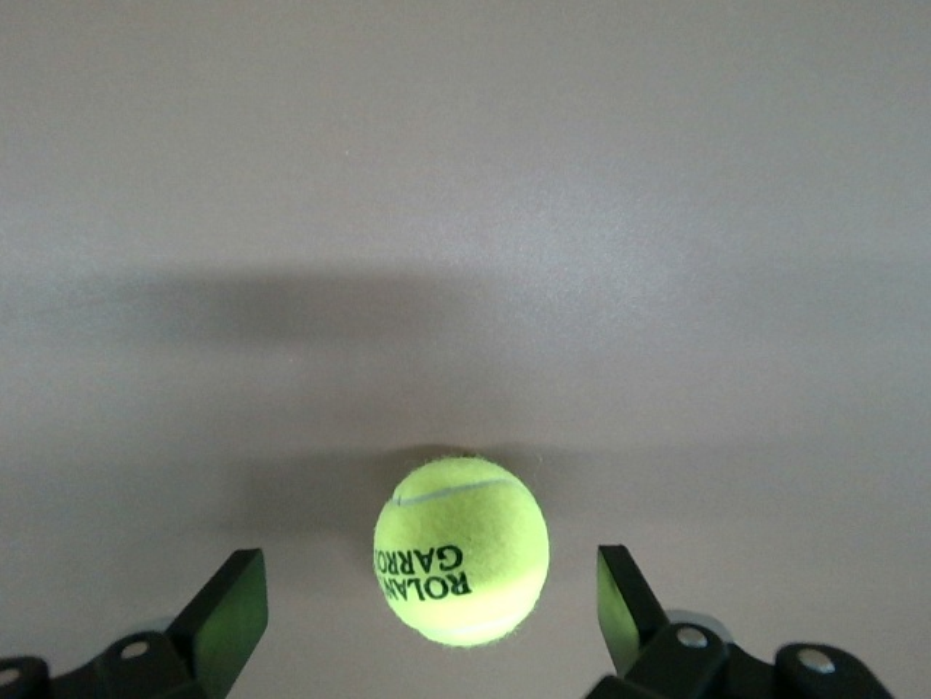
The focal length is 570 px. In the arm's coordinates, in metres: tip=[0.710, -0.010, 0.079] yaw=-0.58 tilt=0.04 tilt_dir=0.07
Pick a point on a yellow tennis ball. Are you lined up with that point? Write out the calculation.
Yellow tennis ball: at (460, 530)
Where the gripper would land: (433, 515)
Error right in the picture ≈ 0.009 m
Error up in the picture ≈ -0.005 m
Picture right, in the arm's axes = (cos(yaw), sin(yaw)) = (cos(-0.58), sin(-0.58)) = (0.836, -0.548)
Picture up, in the arm's axes = (-sin(yaw), cos(yaw)) = (0.548, 0.836)
Move = error right · picture right + error up · picture up = 0.009 · (0.836, -0.548) + (-0.005) · (0.548, 0.836) = (0.005, -0.009) m
New position = tip + move = (0.710, -0.010) + (0.005, -0.009) = (0.715, -0.019) m
Distance to move = √(0.005² + (-0.009)²) = 0.010 m
Lined up (within 0.02 m)? 0.010 < 0.02, so yes
